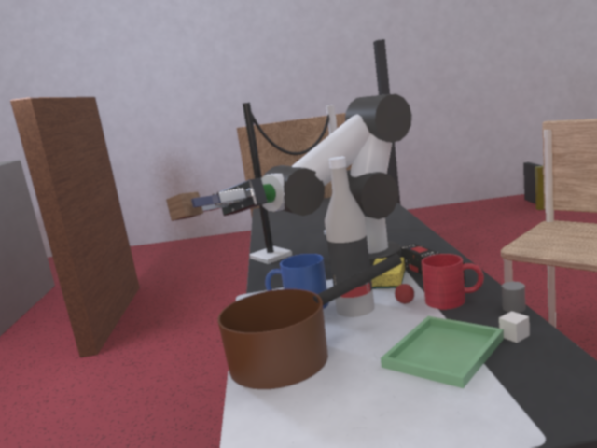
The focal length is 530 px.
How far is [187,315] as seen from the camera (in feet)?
9.454

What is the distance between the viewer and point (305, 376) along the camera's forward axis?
81.5cm

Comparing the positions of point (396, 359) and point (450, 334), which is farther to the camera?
point (450, 334)

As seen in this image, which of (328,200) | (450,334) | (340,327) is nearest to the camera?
(450,334)

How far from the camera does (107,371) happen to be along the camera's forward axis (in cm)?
239.1

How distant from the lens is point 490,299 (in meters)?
0.995

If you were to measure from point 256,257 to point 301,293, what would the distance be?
0.528 metres

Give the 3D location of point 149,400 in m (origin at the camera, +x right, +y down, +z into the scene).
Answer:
(-0.572, 0.683, 2.091)

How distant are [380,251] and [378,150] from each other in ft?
0.784

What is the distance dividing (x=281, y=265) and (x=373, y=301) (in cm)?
19.6

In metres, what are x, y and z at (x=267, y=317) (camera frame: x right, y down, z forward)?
(-0.055, 0.167, 0.952)

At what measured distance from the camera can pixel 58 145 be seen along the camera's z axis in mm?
2490

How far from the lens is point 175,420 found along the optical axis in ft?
6.338

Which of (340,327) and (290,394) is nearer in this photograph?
(290,394)

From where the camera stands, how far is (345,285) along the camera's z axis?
0.902 m

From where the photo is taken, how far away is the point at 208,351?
242.3 cm

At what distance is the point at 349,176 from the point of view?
1.250 meters

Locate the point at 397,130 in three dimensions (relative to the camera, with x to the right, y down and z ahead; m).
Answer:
(0.229, -0.216, 1.209)

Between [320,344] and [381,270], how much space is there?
0.589 ft

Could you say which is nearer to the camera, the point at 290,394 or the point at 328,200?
the point at 290,394

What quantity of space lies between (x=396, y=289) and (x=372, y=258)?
0.697 ft

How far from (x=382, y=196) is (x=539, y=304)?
5.001 ft

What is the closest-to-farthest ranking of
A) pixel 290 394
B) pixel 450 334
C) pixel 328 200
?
pixel 290 394 → pixel 450 334 → pixel 328 200
